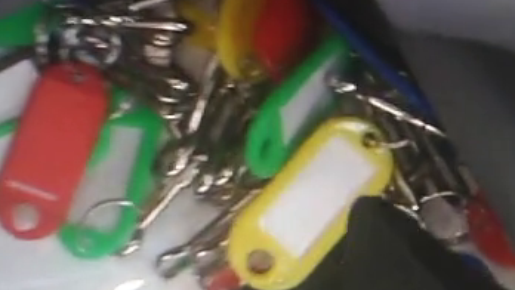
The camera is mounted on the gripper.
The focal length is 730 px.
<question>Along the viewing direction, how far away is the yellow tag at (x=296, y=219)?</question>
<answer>17.2 centimetres.</answer>
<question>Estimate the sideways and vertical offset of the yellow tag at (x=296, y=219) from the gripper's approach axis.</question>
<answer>Right 3.2 centimetres, down 2.2 centimetres.</answer>
